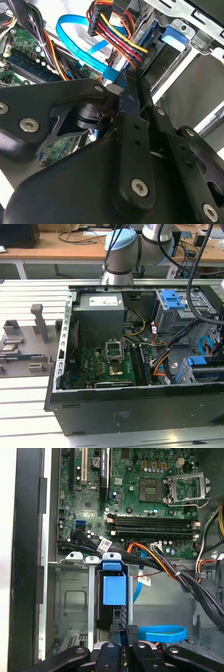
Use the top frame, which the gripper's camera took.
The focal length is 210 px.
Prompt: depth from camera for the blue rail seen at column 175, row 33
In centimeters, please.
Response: 14 centimeters.

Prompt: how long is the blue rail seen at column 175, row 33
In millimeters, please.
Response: 17 millimeters.

